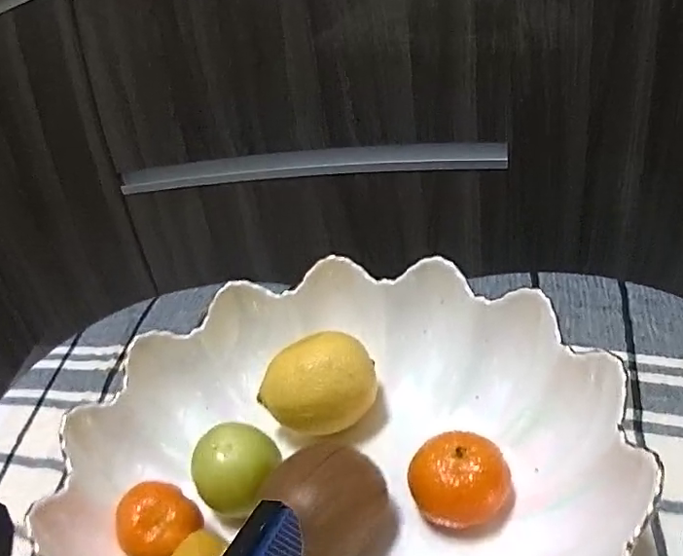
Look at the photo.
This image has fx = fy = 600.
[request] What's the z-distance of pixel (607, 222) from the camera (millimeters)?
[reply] It's roughly 769 mm from the lens.
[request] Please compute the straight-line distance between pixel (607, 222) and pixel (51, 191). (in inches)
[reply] Estimated: 34.8 in.
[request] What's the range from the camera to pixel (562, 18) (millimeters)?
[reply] Around 629 mm.
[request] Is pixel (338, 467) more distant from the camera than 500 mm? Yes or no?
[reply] No.
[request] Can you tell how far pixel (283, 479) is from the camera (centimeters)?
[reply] 25.4 cm.
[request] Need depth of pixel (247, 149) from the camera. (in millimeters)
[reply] 830 mm.
